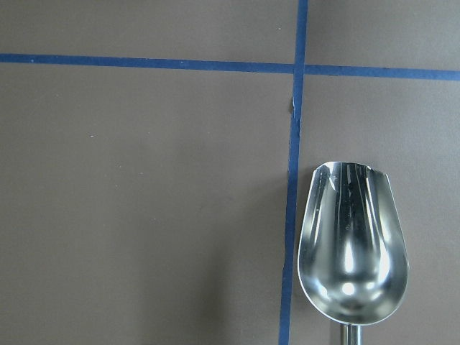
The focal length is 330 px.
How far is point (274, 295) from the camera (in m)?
0.34
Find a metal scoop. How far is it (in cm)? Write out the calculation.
Pixel: (352, 245)
Endpoints: (297, 253), (406, 253)
Span in the image = 406 - 297 = 109 px
True span: about 10.2 cm
Depth = focal length * true span / span in the image = 330 * 10.2 / 109 = 30.9 cm
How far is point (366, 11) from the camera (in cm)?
34.3
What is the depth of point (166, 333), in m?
0.34
